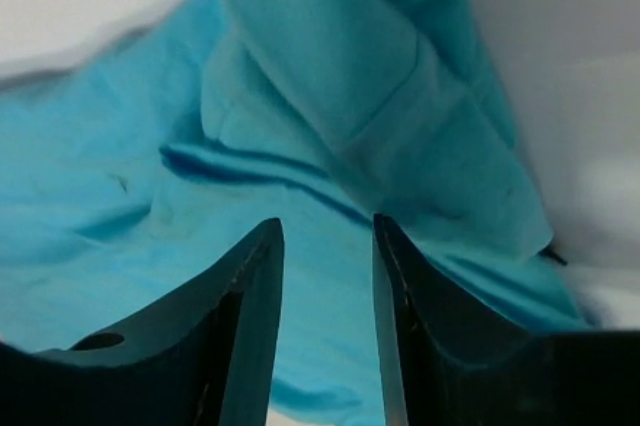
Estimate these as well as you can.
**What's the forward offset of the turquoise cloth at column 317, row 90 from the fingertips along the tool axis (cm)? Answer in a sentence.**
The axial distance from the jaws to the turquoise cloth at column 317, row 90 is 0.8 centimetres.

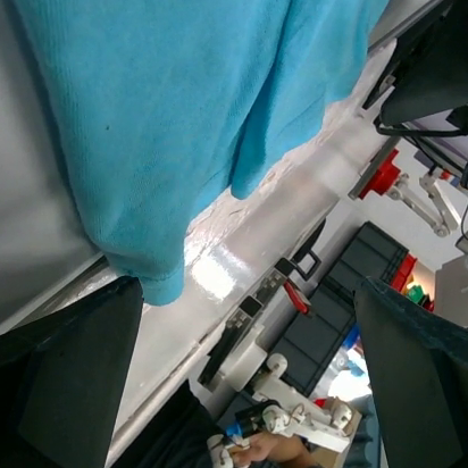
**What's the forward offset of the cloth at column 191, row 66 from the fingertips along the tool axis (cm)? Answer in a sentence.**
The axial distance from the jaws to the cloth at column 191, row 66 is 2.3 centimetres.

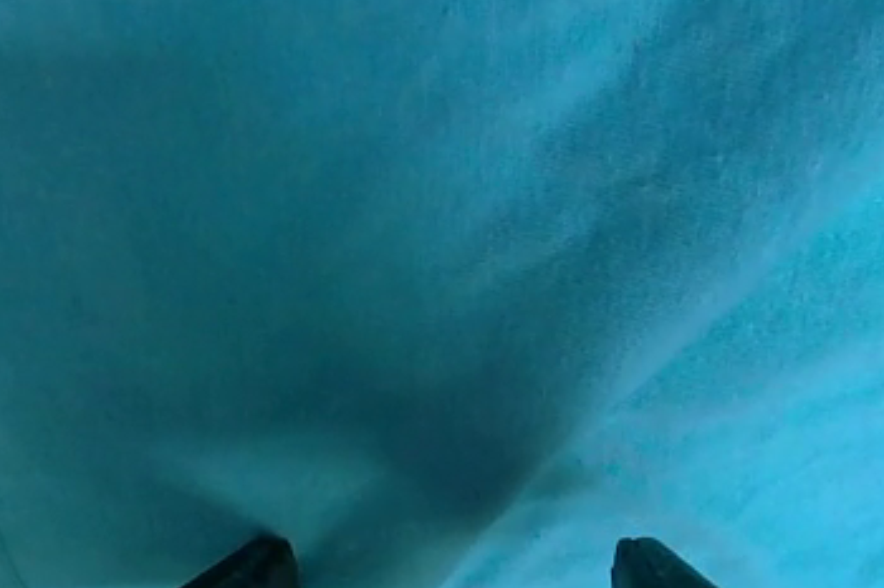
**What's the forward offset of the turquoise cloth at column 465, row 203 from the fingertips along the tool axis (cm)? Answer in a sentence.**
The axial distance from the jaws to the turquoise cloth at column 465, row 203 is 1.0 centimetres.

